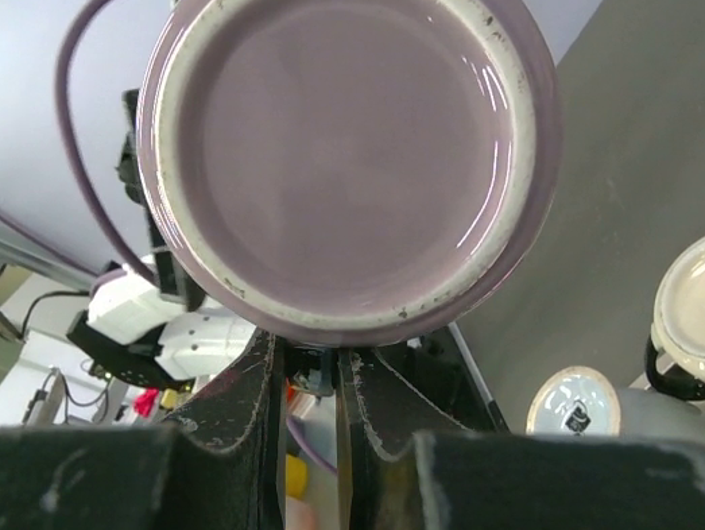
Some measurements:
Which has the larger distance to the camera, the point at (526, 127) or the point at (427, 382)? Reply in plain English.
Probably the point at (427, 382).

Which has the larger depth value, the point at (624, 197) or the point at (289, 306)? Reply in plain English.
The point at (624, 197) sits farther back.

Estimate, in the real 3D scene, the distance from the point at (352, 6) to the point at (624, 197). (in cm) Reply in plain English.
About 45.2cm.

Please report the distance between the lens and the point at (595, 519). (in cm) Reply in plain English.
I'd say 3.2cm.

